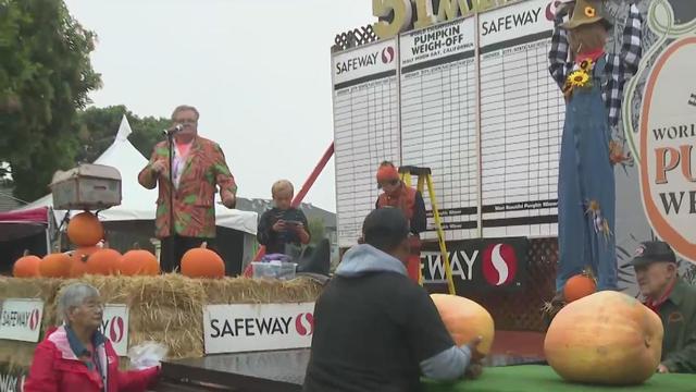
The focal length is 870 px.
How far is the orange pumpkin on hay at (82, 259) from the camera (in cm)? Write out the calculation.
Edge pixels: (89, 246), (72, 277)
Actual span ~ 22.2 cm
Span in the image = sqrt((89 - 72)**2 + (277 - 246)**2) = 35 px
Distance from the camera = focal length * actual span / span in the image = 870 * 22.2 / 35 = 551.8 cm
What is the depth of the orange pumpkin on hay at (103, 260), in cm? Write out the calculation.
Edge pixels: (86, 261), (119, 261)
Actual span ~ 20.5 cm
Span in the image = 119 - 86 = 33 px
Distance from the camera = focal length * actual span / span in the image = 870 * 20.5 / 33 = 540.5 cm
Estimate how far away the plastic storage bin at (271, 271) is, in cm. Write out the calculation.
Edge pixels: (251, 269), (296, 271)
Actual span ~ 27.4 cm
Span in the image = sqrt((296 - 251)**2 + (271 - 269)**2) = 45 px
Distance from the camera = focal length * actual span / span in the image = 870 * 27.4 / 45 = 529.7 cm
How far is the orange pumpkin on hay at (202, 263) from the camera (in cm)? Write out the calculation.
Edge pixels: (180, 264), (225, 264)
Actual span ~ 26.7 cm
Span in the image = 225 - 180 = 45 px
Distance from the camera = focal length * actual span / span in the image = 870 * 26.7 / 45 = 516.2 cm
